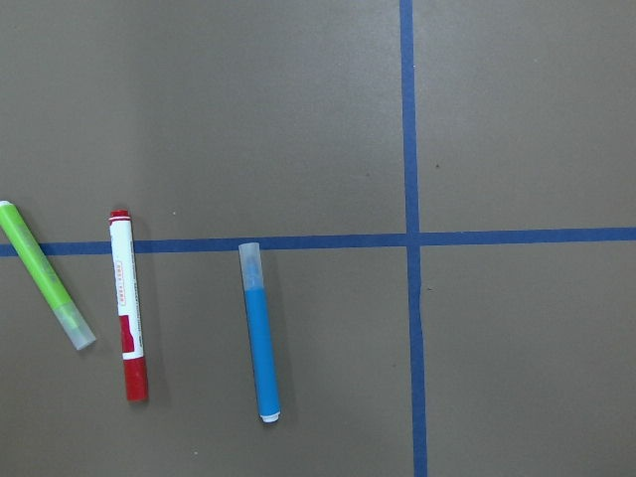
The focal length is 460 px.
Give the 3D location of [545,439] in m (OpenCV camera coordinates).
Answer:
(0.168, 0.151, 0.339)

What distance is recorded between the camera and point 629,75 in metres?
0.357

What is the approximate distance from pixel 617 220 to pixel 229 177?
30.2cm

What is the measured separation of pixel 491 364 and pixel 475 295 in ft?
0.172

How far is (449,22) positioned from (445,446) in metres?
0.329

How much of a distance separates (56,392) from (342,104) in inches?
12.51

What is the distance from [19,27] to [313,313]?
340mm

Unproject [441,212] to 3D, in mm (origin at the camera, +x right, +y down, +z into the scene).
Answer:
(96, -19, 355)

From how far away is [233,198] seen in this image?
14.26 inches

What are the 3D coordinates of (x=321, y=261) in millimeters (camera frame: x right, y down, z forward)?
(2, 19, 356)

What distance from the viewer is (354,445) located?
1.129ft

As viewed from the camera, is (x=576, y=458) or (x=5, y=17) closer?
(x=576, y=458)

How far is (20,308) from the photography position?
14.27 inches

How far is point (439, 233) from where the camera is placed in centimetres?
35.4

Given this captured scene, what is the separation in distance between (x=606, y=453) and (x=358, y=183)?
273 mm

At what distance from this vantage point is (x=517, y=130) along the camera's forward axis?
14.08 inches

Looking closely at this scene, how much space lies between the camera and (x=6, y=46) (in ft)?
1.244

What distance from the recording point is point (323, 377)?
0.349m

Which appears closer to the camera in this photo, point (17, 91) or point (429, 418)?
point (429, 418)

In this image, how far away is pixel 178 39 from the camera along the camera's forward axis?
37.4cm
